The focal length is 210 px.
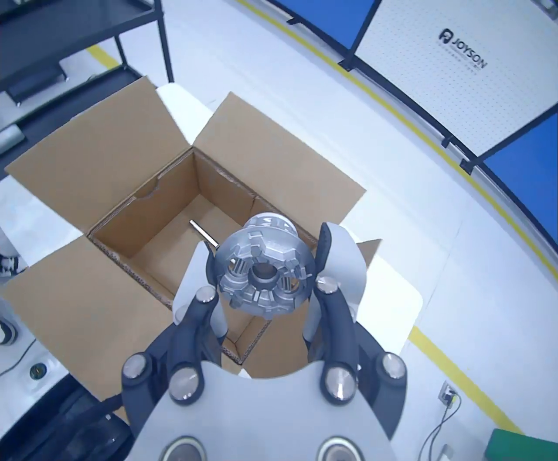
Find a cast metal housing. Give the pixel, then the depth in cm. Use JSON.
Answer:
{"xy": [266, 271], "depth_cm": 12.0}

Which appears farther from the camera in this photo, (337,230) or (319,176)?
(319,176)

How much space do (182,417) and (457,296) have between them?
185.6 cm

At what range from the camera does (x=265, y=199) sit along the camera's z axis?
14.78 inches

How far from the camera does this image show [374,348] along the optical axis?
0.073m

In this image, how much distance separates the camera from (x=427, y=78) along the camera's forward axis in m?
1.662

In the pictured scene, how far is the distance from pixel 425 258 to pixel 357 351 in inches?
66.14

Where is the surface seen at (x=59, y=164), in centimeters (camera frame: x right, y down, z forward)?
(-27.7, -9.1, 25.5)

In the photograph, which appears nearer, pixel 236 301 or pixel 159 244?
pixel 236 301

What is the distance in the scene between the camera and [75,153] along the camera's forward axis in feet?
0.868

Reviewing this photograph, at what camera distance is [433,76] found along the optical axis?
162.5 centimetres

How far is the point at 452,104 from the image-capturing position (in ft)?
5.472

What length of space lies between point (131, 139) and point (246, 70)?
1831 mm

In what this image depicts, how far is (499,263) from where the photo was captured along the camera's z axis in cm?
156.0

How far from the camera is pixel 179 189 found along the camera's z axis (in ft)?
1.410

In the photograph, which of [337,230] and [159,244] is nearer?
[337,230]

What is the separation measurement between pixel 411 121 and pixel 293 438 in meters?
2.534

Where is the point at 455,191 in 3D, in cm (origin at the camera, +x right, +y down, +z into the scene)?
(156.9, -36.5, 171.1)
